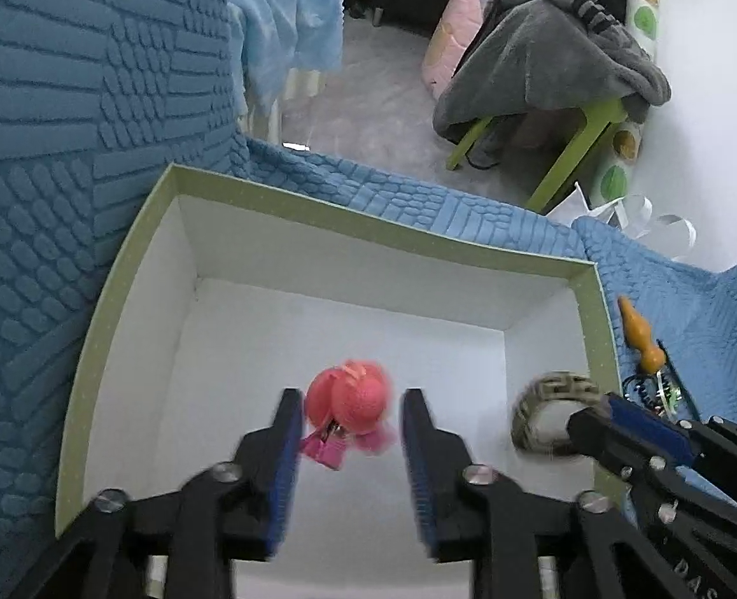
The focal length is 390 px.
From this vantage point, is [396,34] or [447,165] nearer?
[447,165]

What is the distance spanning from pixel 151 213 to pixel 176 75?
80 mm

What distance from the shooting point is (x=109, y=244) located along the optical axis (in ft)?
0.46

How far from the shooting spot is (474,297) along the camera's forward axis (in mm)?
243

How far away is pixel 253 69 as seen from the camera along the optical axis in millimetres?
329

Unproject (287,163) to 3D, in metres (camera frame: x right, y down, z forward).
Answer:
(-0.068, -0.115, 0.313)

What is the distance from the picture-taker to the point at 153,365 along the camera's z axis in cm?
18.5

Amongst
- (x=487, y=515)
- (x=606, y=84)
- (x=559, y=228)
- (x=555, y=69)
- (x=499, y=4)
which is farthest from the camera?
(x=499, y=4)

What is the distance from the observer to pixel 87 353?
117mm

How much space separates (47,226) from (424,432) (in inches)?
5.35

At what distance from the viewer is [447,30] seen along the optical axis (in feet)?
3.11

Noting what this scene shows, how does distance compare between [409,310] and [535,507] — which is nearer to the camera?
[535,507]

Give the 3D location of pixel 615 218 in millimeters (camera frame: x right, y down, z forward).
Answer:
(504, -165, 672)

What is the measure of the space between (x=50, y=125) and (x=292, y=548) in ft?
0.79

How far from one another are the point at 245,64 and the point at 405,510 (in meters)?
0.40

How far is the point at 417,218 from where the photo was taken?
331 millimetres

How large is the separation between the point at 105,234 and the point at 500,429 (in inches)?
10.61

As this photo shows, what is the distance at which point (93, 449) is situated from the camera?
0.12 meters

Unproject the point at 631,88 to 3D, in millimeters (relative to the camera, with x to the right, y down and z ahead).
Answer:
(499, -392, 531)

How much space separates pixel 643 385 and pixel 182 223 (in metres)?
0.41

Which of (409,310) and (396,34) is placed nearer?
(409,310)

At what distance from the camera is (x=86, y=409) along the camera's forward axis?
0.12m

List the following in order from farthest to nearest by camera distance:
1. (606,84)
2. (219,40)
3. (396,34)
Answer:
(396,34)
(606,84)
(219,40)
